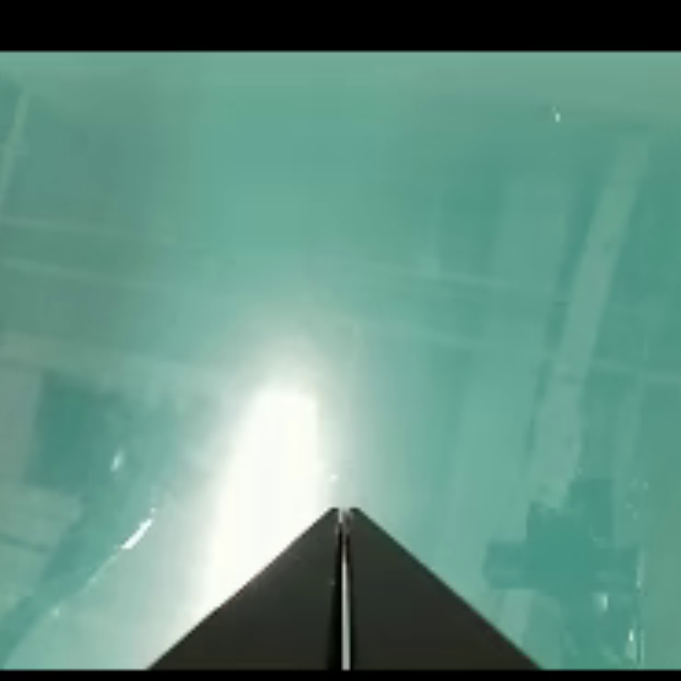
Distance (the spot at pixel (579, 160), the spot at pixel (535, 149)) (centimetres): 2
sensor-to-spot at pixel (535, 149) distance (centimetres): 44
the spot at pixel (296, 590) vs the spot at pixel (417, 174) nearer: spot at pixel (296, 590)
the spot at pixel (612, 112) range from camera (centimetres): 43
